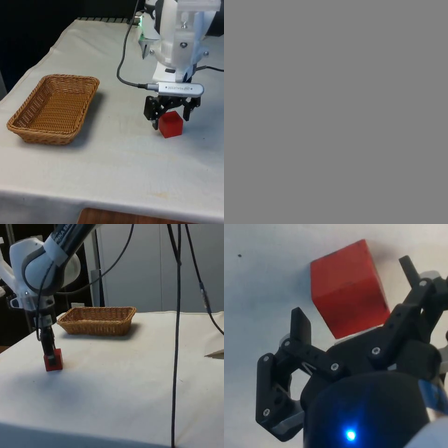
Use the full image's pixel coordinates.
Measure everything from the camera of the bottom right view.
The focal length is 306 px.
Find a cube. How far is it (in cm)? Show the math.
Location: (349, 289)
Edges: (313, 302), (379, 279)
Size in pixels = sqrt((379 - 313)^2 + (302 - 279)^2) = 70 px
Physical size: about 5.0 cm
Distance = focal length * physical size / size in pixels = 306 * 5.0 / 70 = 21.9 cm
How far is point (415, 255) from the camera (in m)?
0.259
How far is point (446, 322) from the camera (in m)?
0.313
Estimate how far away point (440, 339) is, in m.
0.330
